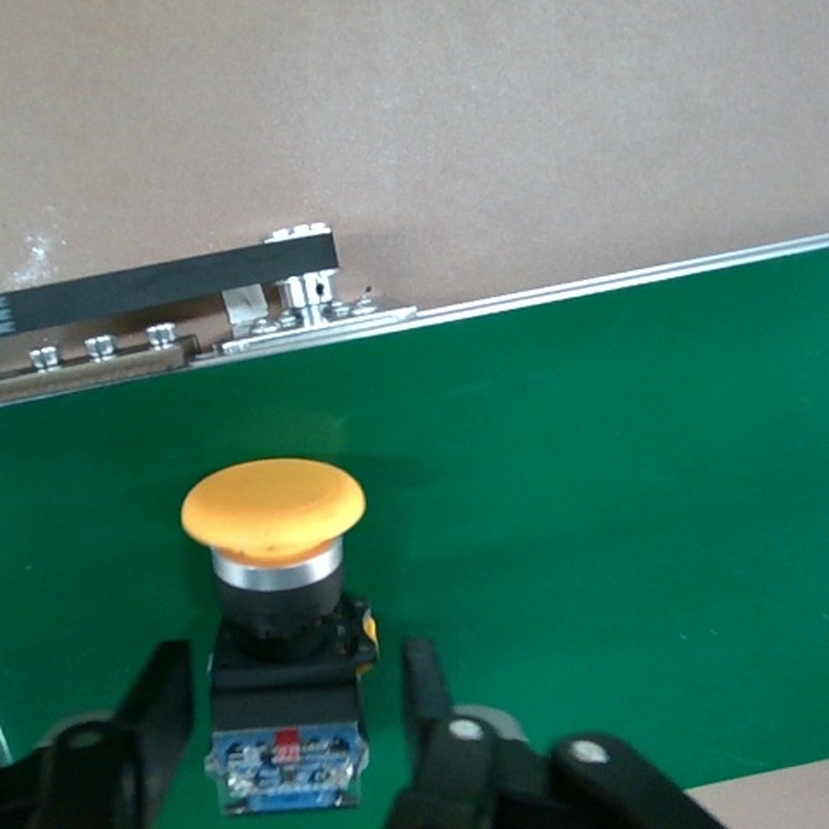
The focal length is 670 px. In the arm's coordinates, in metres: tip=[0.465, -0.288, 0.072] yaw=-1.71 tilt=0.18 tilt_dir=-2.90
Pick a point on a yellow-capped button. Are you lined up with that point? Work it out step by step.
Yellow-capped button: at (278, 648)
Spot straight below the gripper: (296, 675)
Error right in the image ~ -0.003 m
Error up in the image ~ 0.019 m
Image right, in the arm's axes = (cos(yaw), sin(yaw)) = (cos(-1.71), sin(-1.71)) = (-0.139, -0.990)
Image up, in the arm's axes = (-sin(yaw), cos(yaw)) = (0.990, -0.139)
Move = error right * image right + error up * image up = -0.003 * (-0.139, -0.990) + 0.019 * (0.990, -0.139) = (0.019, 0.000) m
New position = tip + move = (0.465, -0.288) + (0.019, 0.000) = (0.484, -0.288) m
Length of the move = sqrt(0.019**2 + 0.000**2) = 0.019 m
Lined up (within 0.02 m)? 0.019 < 0.02, so yes
